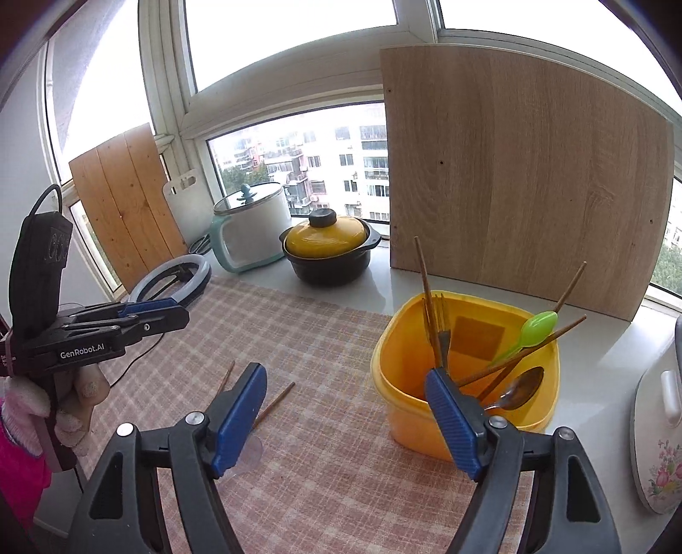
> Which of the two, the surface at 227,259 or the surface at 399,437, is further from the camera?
surface at 227,259
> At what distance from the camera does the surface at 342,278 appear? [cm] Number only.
46.4
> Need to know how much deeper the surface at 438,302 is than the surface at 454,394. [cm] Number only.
13.9
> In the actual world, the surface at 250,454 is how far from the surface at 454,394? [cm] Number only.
27.9
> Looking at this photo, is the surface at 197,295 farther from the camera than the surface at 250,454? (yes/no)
yes
